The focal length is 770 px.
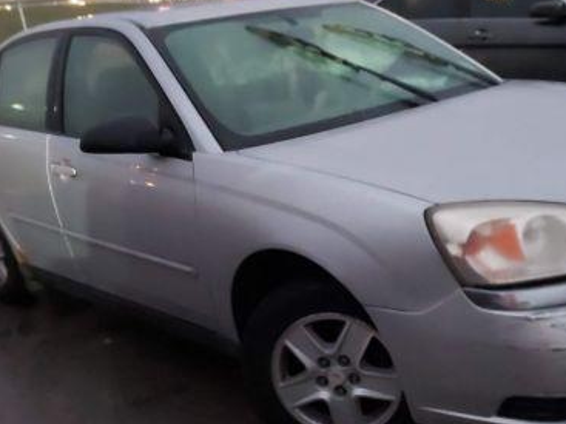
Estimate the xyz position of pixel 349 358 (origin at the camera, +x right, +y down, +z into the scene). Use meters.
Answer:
(0.21, 0.47, 2.44)

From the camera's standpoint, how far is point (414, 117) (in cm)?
291

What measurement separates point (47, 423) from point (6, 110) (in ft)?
5.94

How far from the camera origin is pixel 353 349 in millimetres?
2417

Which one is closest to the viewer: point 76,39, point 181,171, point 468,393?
point 468,393

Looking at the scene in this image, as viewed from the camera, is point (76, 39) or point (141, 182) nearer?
point (141, 182)

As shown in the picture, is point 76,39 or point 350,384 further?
point 76,39

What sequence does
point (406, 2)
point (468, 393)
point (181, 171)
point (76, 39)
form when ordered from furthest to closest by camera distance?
1. point (406, 2)
2. point (76, 39)
3. point (181, 171)
4. point (468, 393)

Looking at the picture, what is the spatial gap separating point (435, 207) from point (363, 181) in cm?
29

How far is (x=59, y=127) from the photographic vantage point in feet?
12.2

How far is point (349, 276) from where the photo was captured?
7.47 ft

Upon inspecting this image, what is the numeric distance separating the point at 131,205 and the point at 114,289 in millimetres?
519

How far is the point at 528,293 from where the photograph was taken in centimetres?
199

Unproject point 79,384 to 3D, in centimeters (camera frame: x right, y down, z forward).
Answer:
(-91, 78, 356)

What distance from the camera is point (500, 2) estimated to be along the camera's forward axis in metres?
6.47

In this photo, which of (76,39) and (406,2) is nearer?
(76,39)

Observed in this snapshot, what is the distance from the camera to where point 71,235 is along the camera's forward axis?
12.0ft

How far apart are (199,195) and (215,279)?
12.2 inches

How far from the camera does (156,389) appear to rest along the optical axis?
3.40 meters

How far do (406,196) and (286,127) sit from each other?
831 millimetres

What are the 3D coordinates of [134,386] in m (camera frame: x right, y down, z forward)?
(-0.65, 0.77, 3.46)

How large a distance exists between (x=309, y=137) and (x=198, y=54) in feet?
2.24

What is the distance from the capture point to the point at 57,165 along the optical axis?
3624mm
